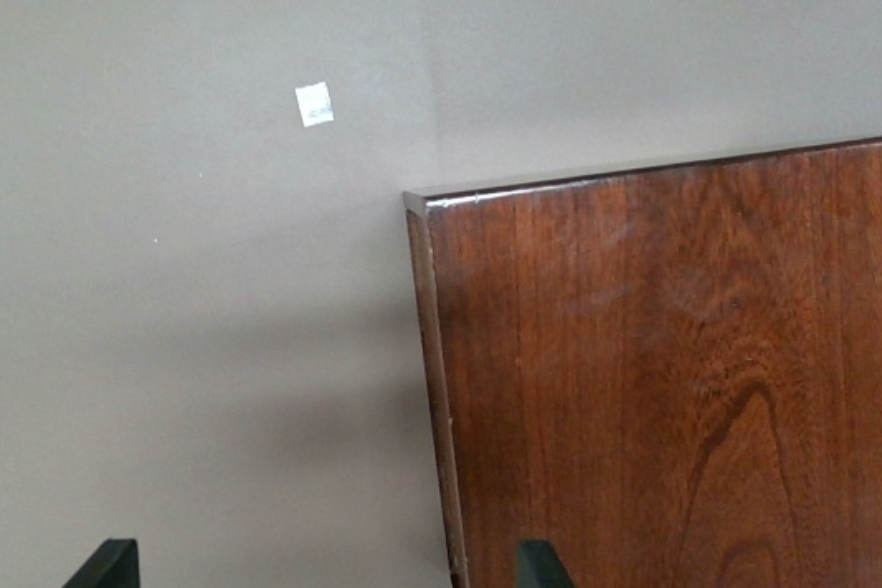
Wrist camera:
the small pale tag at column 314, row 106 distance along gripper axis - 0.350 metres
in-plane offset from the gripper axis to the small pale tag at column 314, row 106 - 0.032 metres left; 0.192 metres up
